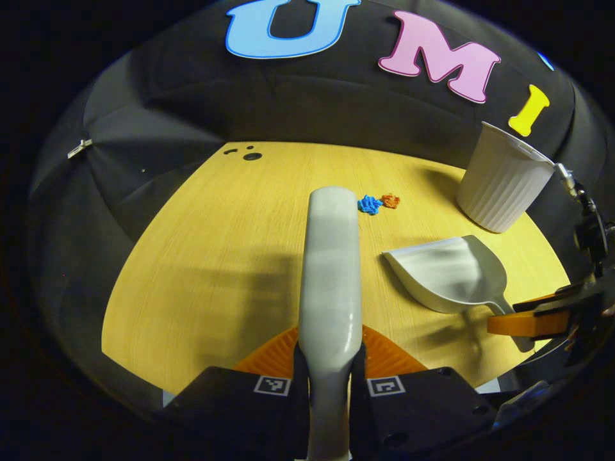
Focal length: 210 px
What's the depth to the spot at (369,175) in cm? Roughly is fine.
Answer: Roughly 49 cm
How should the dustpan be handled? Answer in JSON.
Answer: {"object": "dustpan", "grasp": "handle", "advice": "Hold it firmly and keep it level once loaded so nothing spills."}
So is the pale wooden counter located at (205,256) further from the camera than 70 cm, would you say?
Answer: No
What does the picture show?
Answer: A gripper holds a long pale object over a wooden table with a dustpan, a ribbed bin and small blue and orange crumpled pieces, in front of a dark backdrop with colourful letters.
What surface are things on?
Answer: They are on a light wooden tabletop.
